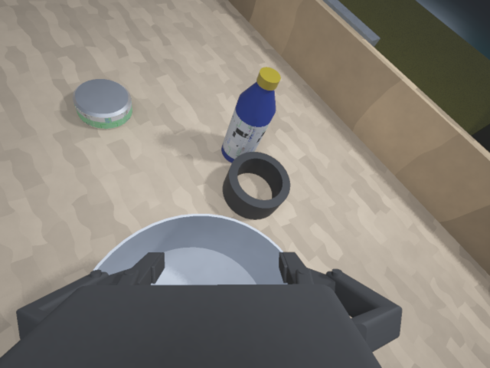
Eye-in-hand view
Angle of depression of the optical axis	56°
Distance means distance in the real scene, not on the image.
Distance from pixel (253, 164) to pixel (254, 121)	90 mm
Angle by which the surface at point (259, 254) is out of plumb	0°
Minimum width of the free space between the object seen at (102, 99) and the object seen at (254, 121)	165 mm
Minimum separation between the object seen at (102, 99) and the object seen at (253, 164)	193 mm
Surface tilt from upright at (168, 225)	0°
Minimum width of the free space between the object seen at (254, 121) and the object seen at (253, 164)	5 mm
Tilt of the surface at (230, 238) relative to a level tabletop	90°
